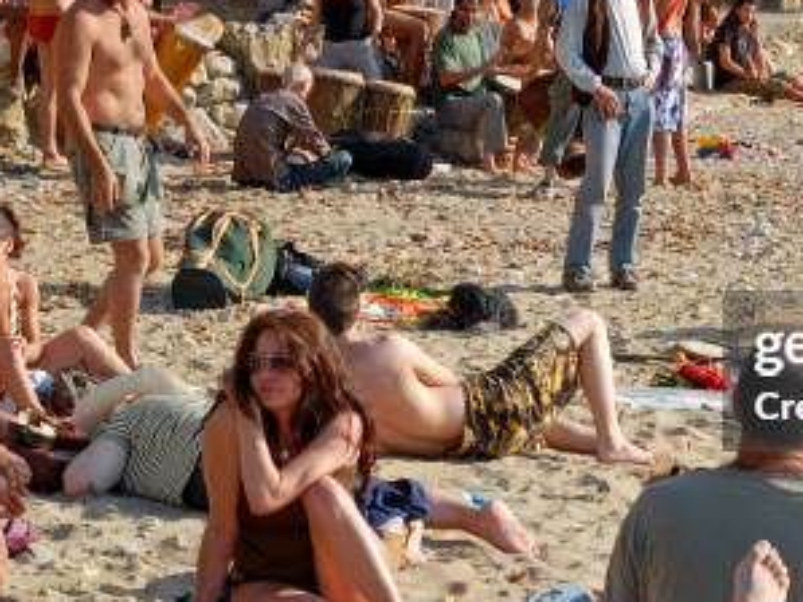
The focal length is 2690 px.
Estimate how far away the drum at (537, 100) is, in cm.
1562.5
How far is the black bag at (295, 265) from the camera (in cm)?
1128.9
